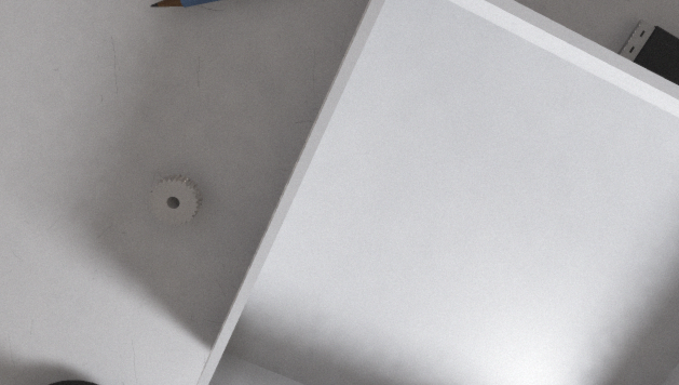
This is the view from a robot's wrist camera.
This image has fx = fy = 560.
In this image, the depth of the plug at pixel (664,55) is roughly 33 cm.
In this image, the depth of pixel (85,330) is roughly 40 cm.
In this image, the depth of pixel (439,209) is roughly 37 cm.
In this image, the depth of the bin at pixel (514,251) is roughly 37 cm.
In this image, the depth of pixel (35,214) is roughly 38 cm.
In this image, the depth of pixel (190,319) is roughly 40 cm.
